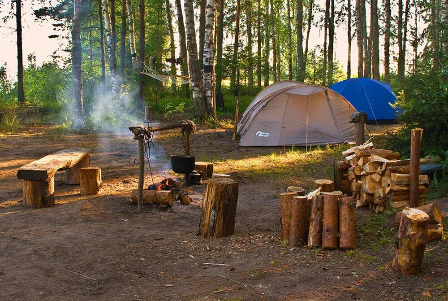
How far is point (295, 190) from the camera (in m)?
5.219
